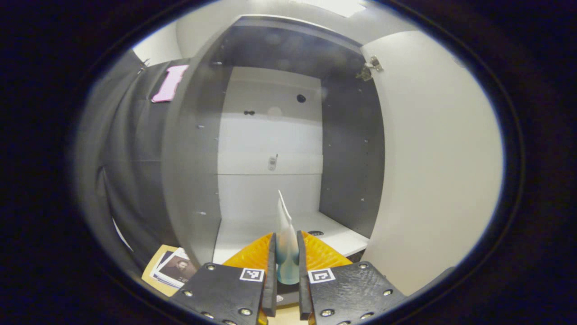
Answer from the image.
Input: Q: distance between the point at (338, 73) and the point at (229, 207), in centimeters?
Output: 66.7
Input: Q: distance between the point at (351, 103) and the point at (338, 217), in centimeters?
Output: 41.3
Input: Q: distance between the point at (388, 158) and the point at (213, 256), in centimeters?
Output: 44.2
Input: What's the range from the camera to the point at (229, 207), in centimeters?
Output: 43.6
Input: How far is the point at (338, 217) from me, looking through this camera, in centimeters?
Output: 42.5
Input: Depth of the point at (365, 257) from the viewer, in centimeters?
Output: 26.2
